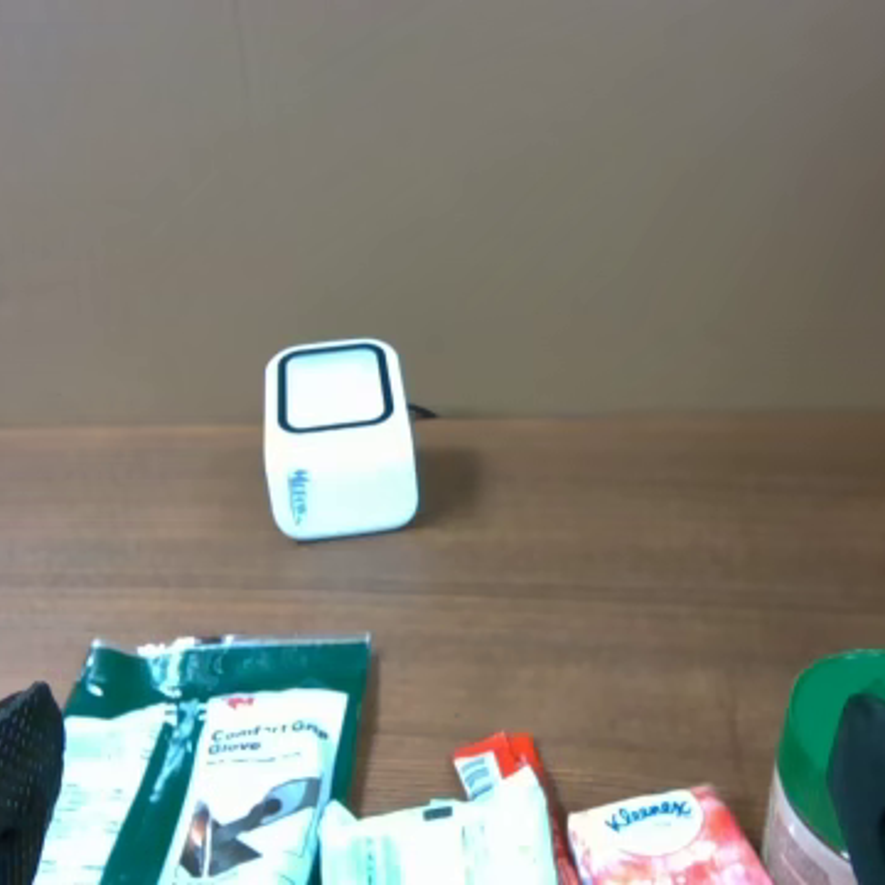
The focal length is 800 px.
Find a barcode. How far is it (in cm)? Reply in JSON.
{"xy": [485, 760], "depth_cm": 32.2}
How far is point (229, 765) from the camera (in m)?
0.32
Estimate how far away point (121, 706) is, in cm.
36.5
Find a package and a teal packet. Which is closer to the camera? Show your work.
Package: pixel (664, 837), depth ≈ 25.7 cm
Teal packet: pixel (212, 721), depth ≈ 34.2 cm
Comparison: 25.7 < 34.2
Closer to the camera: package
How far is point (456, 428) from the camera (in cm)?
62.1
